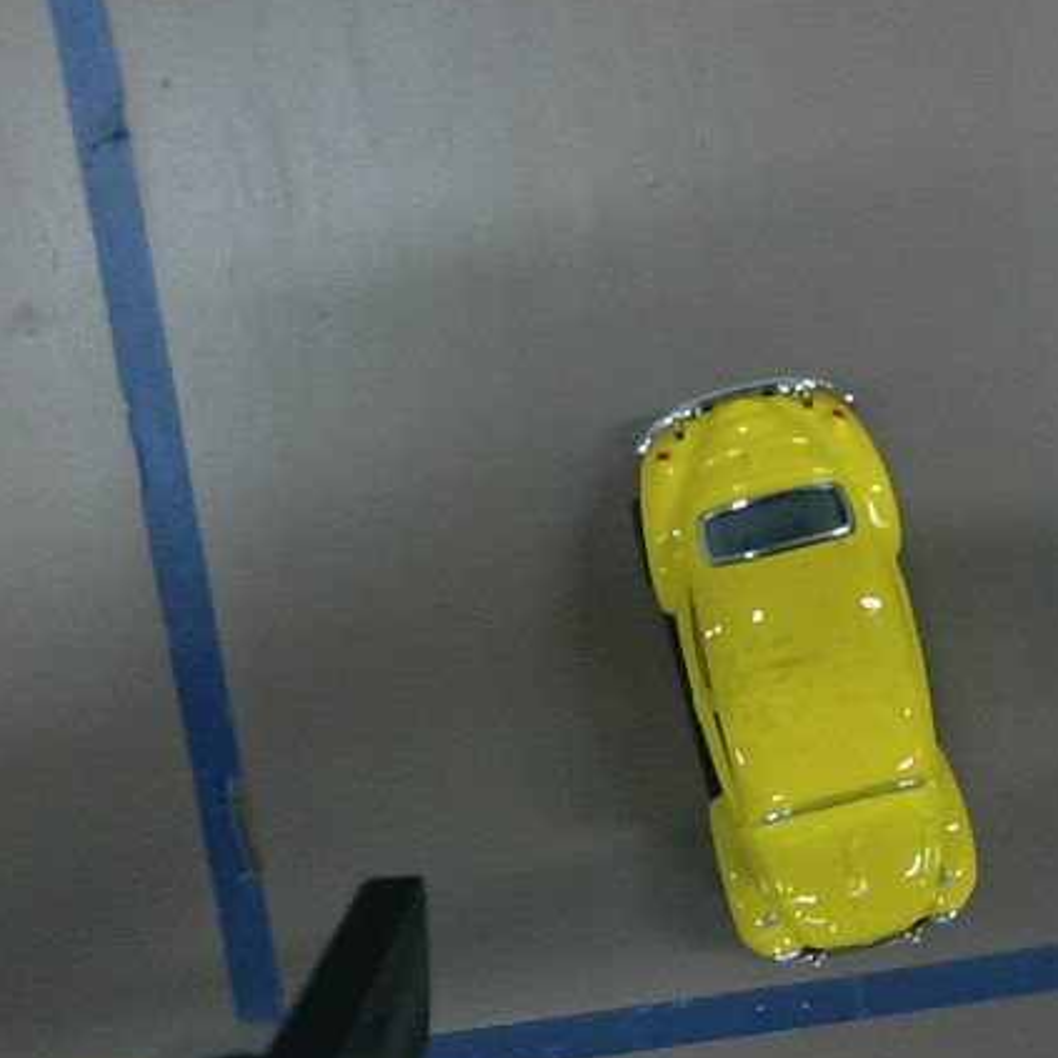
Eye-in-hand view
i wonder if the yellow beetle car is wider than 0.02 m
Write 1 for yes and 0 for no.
1

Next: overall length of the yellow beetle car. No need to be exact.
~0.10 m.

